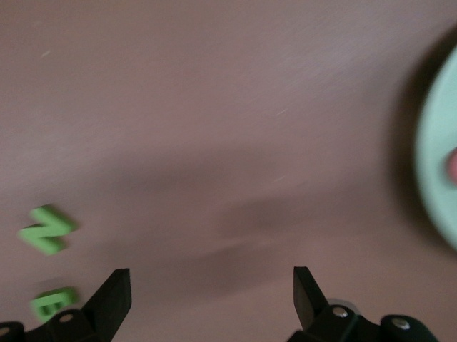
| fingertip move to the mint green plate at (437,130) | 15.8 cm to the right, 8.6 cm up, 3.8 cm forward |
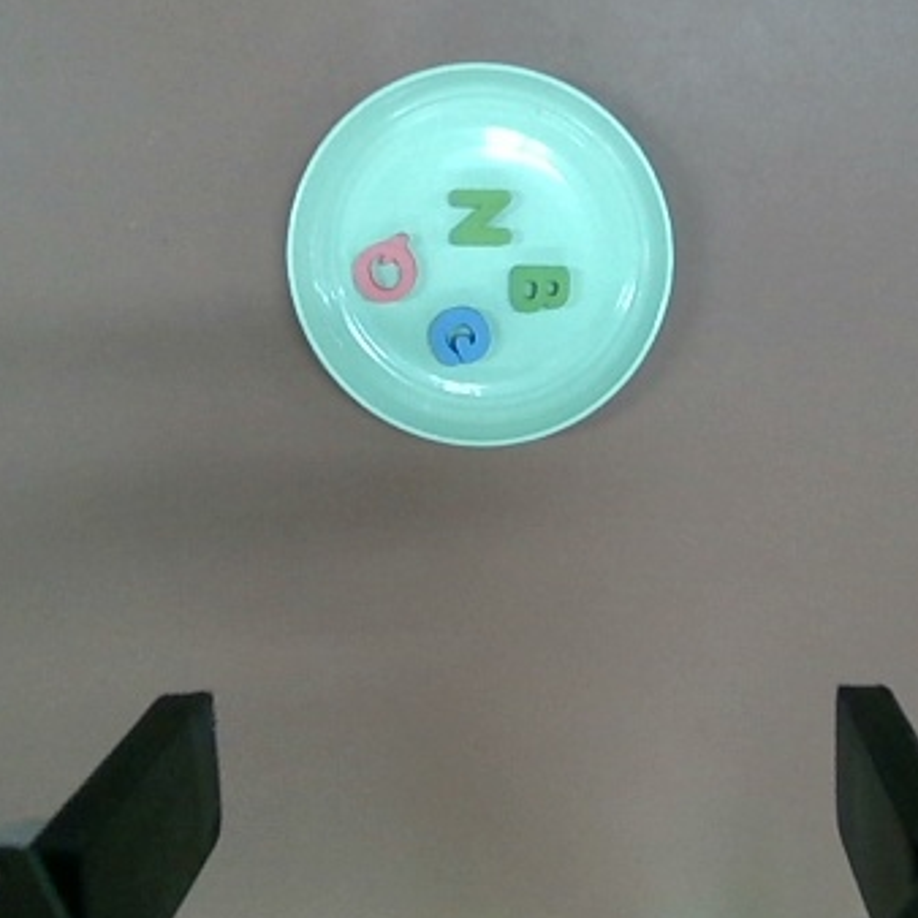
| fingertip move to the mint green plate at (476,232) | 4.9 cm to the left, 6.2 cm up, 40.7 cm forward |
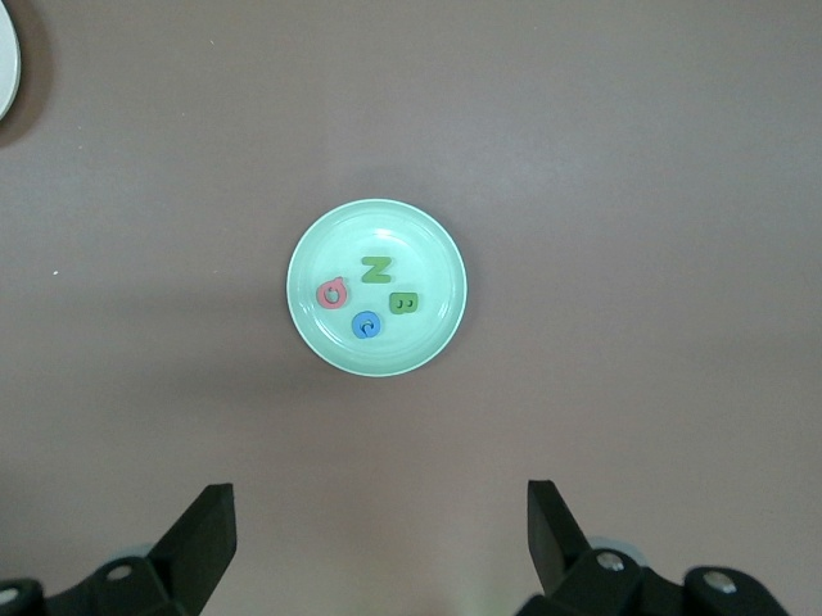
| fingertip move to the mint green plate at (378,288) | 2.6 cm to the left, 3.7 cm up, 41.3 cm forward |
